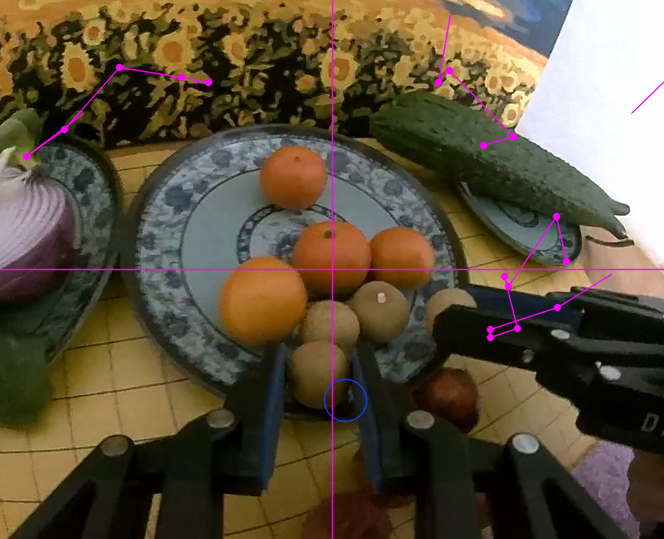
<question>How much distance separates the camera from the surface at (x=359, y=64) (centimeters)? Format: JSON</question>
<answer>{"value_cm": 21.4}</answer>
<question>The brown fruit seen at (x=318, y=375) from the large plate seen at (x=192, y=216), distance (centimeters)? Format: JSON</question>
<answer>{"value_cm": 10.8}</answer>
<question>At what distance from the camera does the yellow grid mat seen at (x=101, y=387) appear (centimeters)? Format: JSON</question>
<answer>{"value_cm": 11.7}</answer>
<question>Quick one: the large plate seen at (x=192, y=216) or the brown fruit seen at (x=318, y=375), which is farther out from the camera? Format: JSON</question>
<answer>{"value": "large plate"}</answer>
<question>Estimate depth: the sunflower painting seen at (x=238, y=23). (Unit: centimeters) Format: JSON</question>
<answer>{"value_cm": 16.4}</answer>
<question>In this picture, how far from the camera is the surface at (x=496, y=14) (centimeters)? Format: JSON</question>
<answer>{"value_cm": 20.1}</answer>
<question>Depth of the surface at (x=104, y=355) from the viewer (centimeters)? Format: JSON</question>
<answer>{"value_cm": 12.4}</answer>
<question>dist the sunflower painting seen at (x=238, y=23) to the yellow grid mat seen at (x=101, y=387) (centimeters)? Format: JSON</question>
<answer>{"value_cm": 20.7}</answer>
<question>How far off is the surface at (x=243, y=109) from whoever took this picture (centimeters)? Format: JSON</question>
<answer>{"value_cm": 21.3}</answer>
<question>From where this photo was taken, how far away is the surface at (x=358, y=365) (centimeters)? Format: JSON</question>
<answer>{"value_cm": 10.8}</answer>
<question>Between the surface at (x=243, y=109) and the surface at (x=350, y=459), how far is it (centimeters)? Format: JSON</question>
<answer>{"value_cm": 21.7}</answer>
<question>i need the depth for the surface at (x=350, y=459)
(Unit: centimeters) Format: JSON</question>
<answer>{"value_cm": 13.1}</answer>
